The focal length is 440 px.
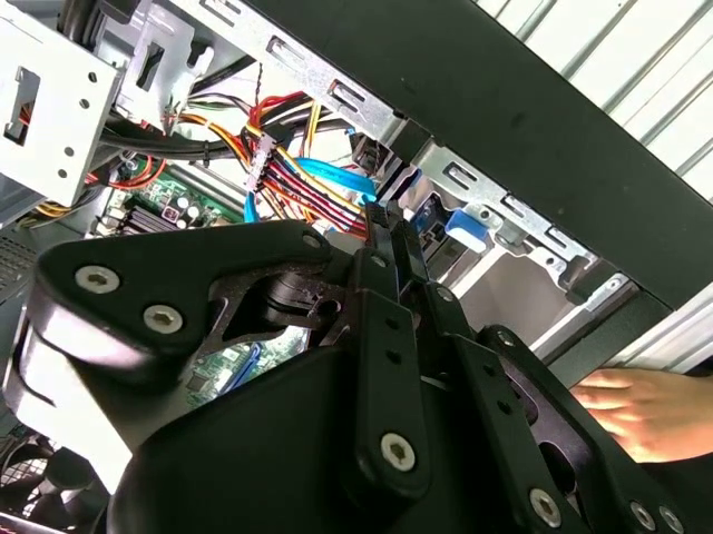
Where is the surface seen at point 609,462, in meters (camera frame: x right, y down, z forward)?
(0.052, 0.040, 0.088)

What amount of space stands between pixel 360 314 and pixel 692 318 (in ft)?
1.385

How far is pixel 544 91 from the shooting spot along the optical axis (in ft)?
0.438

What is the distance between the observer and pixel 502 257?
11.49 inches

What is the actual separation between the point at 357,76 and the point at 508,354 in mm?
92

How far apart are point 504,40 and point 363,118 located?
4.7 centimetres

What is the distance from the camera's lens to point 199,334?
0.234 feet

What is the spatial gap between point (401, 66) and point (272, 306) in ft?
0.265

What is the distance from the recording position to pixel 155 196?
32.6 centimetres

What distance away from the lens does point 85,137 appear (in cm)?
15.6

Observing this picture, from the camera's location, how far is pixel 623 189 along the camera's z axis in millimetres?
149

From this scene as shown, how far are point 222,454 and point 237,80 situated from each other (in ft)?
0.937

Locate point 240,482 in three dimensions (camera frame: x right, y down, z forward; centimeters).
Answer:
(-1.5, 2.9, 5.8)

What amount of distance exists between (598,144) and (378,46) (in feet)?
0.254

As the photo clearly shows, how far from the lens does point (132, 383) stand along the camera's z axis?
69mm

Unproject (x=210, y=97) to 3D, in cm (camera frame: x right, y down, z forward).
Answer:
(-9.4, -10.8, 28.2)

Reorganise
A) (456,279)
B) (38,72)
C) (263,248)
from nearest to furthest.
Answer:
(263,248) → (38,72) → (456,279)

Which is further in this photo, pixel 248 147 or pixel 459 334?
pixel 248 147

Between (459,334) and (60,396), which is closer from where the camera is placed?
(60,396)

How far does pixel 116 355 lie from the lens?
65mm

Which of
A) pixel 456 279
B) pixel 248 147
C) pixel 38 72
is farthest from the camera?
pixel 248 147

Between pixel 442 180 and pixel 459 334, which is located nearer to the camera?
pixel 459 334

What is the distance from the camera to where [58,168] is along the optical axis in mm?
163
